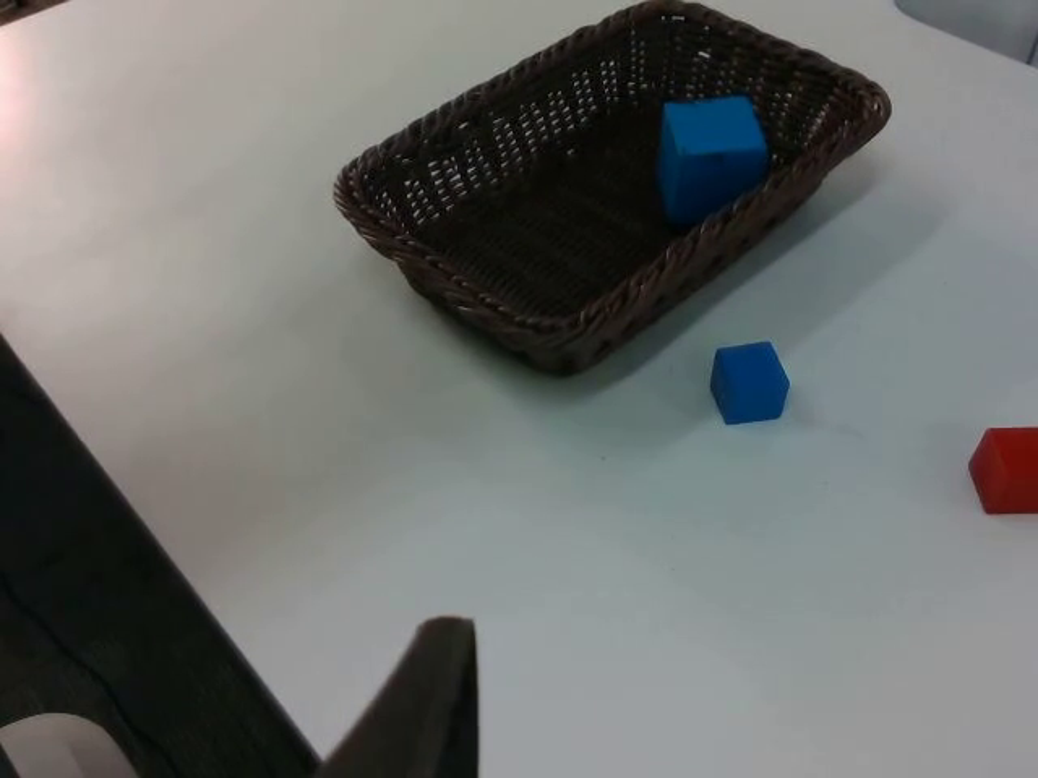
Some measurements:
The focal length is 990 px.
The real-world width of the small blue cube at x=748, y=380 is close to 4 cm.
Relative to the camera, the small blue cube at x=748, y=380 sits at a depth of 48 cm.
Of the basket at x=513, y=203 and the small red cube at x=1003, y=465, the one in front from the camera's view is the small red cube.
